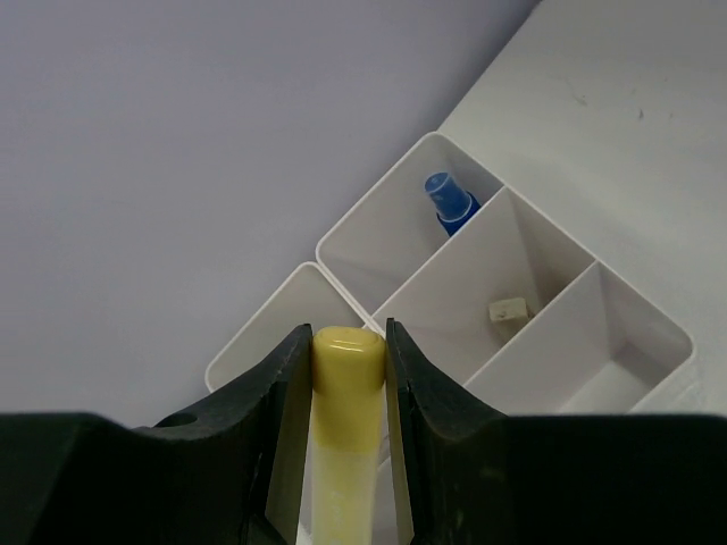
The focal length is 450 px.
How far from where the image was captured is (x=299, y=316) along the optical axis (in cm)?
26.0

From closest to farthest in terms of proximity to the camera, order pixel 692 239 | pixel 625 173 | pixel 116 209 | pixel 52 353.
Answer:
pixel 692 239 → pixel 625 173 → pixel 116 209 → pixel 52 353

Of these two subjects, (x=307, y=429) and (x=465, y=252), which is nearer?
(x=307, y=429)

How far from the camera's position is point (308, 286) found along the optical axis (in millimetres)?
253

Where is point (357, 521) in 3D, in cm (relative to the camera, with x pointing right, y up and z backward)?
(-0.3, -8.7, -15.8)

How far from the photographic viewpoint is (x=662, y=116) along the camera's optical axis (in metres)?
0.311

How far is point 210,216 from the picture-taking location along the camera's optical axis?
0.410 meters

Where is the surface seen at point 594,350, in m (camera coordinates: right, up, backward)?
(0.120, -0.039, -0.233)

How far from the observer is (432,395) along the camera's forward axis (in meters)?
0.087

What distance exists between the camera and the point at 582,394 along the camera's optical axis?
25.0 centimetres

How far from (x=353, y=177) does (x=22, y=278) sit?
0.998ft

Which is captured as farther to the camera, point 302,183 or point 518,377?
point 302,183

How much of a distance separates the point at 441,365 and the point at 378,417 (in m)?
0.125

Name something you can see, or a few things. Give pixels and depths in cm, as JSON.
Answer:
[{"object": "yellow capped marker", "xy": [347, 380], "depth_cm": 13.4}]

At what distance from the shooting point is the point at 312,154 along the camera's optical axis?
0.434 meters

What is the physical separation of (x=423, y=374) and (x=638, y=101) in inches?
13.14

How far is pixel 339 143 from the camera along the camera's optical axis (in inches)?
17.35

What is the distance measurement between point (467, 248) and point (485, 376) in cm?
6.4
